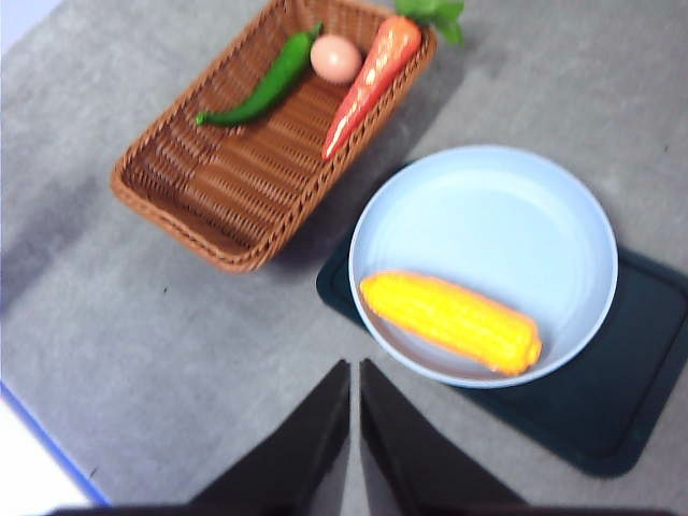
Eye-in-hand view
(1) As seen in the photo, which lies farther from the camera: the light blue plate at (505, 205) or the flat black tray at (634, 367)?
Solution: the light blue plate
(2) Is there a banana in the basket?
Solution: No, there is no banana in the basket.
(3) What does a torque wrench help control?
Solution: It helps control how tightly a bolt or nut is fastened.
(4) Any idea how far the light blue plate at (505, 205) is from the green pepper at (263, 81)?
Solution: 27.7 cm
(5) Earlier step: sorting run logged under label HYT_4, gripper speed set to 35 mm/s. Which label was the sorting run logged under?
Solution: The sorting run was logged under label HYT_4.
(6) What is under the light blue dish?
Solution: A flat black rectangular object.
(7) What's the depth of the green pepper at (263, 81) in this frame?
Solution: 50.5 cm
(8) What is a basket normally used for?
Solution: Holding or carrying things.
